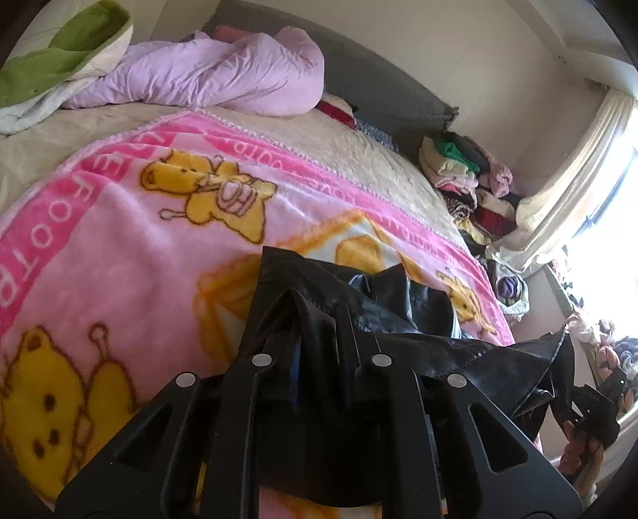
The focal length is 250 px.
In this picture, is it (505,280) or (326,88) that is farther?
(326,88)

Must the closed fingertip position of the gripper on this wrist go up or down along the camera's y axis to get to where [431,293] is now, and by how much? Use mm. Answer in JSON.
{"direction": "down", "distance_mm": 31}

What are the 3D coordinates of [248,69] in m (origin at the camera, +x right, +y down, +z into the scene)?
(-0.208, -0.550, 0.561)

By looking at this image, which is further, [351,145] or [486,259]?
[486,259]

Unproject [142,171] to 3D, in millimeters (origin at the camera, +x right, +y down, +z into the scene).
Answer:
(-244, -114, 263)

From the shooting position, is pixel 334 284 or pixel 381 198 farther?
pixel 381 198

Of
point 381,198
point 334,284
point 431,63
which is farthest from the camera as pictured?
point 431,63

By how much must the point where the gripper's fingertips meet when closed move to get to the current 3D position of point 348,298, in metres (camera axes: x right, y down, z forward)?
(0.032, 0.011, 0.123)

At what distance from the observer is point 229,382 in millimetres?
68

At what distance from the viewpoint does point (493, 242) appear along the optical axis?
4.972ft

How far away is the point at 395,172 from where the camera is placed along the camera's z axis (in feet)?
3.630

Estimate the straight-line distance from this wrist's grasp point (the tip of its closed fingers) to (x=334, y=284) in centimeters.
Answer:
12.9

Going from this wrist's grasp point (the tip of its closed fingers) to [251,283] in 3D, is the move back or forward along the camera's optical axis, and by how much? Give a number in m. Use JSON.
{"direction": "forward", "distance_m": 0.128}

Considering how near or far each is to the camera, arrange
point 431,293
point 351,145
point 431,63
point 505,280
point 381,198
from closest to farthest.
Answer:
point 431,293 < point 381,198 < point 351,145 < point 505,280 < point 431,63

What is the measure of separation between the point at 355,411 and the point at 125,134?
508 millimetres

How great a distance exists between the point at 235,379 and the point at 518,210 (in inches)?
83.23

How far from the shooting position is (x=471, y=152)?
137.7 centimetres

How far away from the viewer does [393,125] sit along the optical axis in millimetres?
1648

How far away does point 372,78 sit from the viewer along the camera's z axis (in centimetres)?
148.0

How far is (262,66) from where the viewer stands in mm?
583

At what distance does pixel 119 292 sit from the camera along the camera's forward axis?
163mm

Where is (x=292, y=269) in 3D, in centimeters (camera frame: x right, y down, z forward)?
(-2.6, 1.5, 24.9)

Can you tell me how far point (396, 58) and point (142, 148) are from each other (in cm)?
208.4

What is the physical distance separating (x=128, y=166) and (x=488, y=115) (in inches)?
103.46

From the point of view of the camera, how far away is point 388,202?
672mm

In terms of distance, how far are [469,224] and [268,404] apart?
176.7cm

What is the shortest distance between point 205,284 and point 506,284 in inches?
67.25
